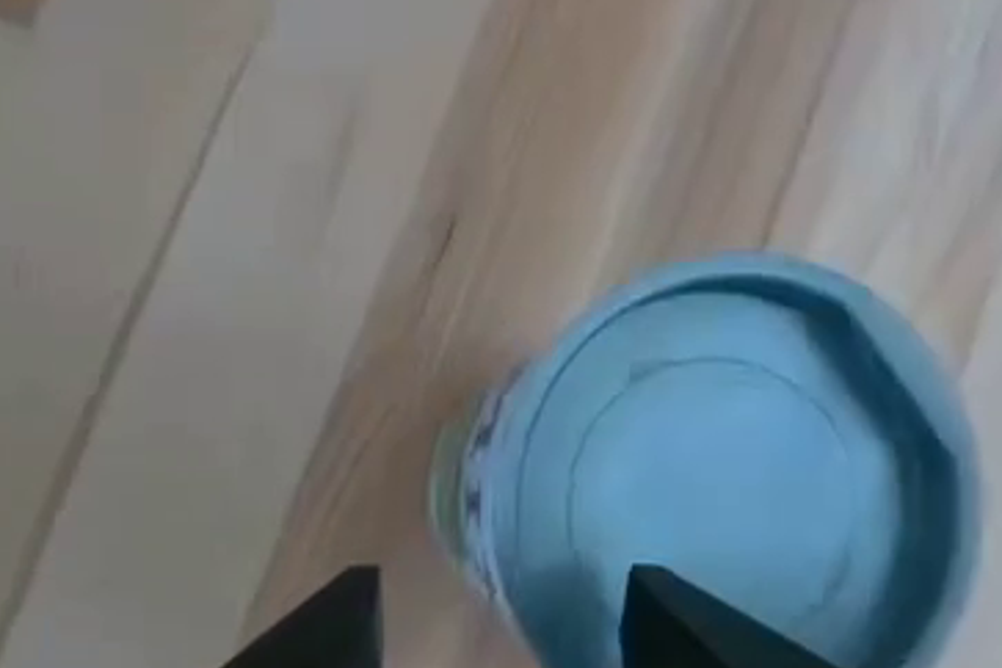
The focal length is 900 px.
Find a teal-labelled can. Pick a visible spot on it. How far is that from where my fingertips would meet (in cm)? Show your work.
Where the fingertips would meet: at (503, 612), depth ≈ 10.9 cm
Teal-labelled can: at (724, 440), depth ≈ 11.9 cm
Forward = object depth - fingertip depth = 11.9 - 10.9 = 1.0 cm
Right of the fingertips ≈ 3.0 cm
Down from the fingertips ≈ -2.1 cm
Distance = √(forward² + right² + down²) = √(1.0² + 3.0² + (-2.1)²) = 3.8 cm
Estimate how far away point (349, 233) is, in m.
0.195
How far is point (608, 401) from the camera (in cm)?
11.7
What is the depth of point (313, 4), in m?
0.195
